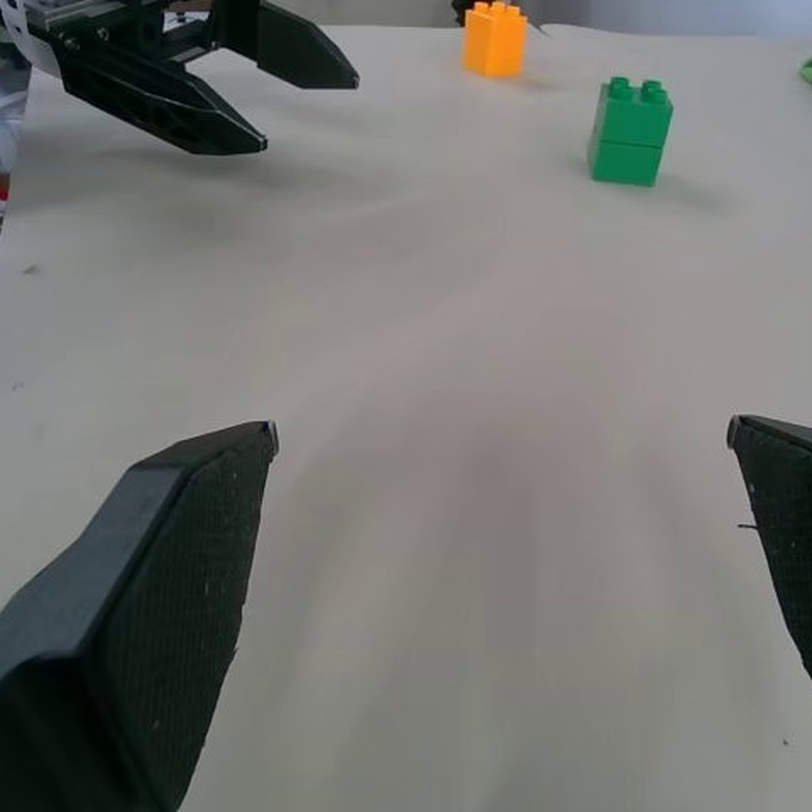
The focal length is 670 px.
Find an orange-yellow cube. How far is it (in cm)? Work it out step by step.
Position in the image: (491, 51)
Endpoints: (466, 38), (525, 41)
Size in pixels = sqrt((525 - 466)^2 + (41 - 38)^2) = 59 px
Real size ≈ 4.2 cm
Distance = focal length * real size / size in pixels = 670 * 4.2 / 59 = 47.7 cm
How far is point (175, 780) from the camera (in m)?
0.066
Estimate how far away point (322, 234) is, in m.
0.254
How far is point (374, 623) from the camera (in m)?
0.128
